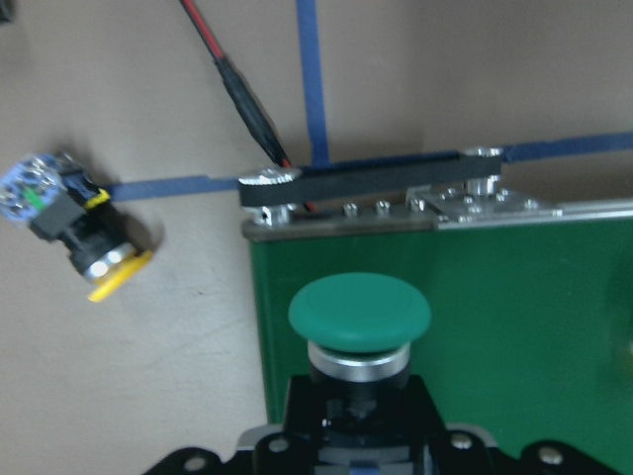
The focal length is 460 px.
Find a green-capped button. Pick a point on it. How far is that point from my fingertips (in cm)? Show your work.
Where the fingertips would meet: pixel (354, 403), depth ≈ 16.0 cm
Green-capped button: pixel (357, 312), depth ≈ 14.2 cm
Forward = object depth − fingertip depth = 14.2 − 16.0 = -1.8 cm
Right of the fingertips ≈ -0.1 cm
Down from the fingertips ≈ -3.5 cm
Total distance = √(forward² + right² + down²) = √((-1.8)² + (-0.1)² + (-3.5)²) = 3.9 cm
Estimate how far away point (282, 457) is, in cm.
10.8
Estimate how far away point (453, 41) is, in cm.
23.9
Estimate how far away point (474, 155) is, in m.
0.21
